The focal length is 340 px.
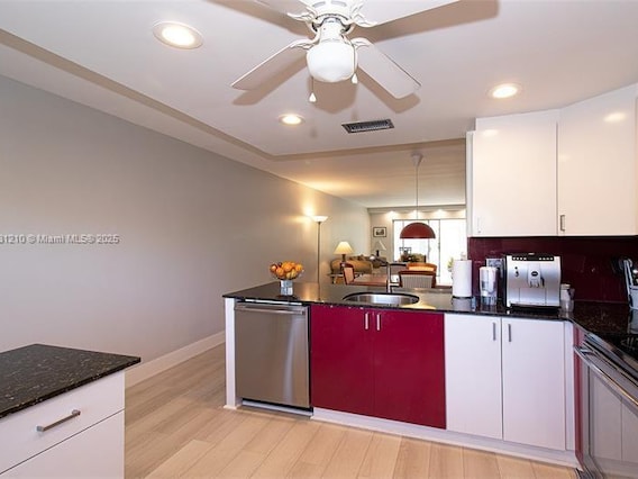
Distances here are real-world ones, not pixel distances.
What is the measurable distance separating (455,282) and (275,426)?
5.54 ft

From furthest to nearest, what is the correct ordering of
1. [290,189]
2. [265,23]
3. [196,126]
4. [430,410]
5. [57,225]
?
[290,189] → [196,126] → [57,225] → [430,410] → [265,23]

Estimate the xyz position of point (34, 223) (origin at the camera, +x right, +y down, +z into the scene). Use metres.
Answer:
(-2.02, -0.12, 2.53)

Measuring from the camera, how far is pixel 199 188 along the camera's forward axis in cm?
409

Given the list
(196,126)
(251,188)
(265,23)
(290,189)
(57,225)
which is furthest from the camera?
(290,189)

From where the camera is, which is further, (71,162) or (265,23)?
(71,162)

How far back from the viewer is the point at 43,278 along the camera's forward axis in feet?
8.44

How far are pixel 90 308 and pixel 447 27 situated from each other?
3.18m

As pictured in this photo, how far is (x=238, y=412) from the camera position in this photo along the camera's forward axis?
273cm

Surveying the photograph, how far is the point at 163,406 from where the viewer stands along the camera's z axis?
283 centimetres

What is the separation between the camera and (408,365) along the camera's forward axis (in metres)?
2.29

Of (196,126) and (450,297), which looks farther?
(196,126)

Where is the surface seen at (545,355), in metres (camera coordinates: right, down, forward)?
(1.35, 0.69, 1.99)

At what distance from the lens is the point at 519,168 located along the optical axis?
2.39m

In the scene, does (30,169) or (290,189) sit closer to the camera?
(30,169)

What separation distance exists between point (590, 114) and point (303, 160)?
3.32 m

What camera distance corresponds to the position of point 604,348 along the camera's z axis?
4.98 feet

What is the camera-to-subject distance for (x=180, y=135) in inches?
144

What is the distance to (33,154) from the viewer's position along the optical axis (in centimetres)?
252

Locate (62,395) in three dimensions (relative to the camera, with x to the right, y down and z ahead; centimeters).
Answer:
(-83, 51, 115)

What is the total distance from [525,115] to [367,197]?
6.35 meters

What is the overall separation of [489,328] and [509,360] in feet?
0.71

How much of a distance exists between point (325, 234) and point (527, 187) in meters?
5.91
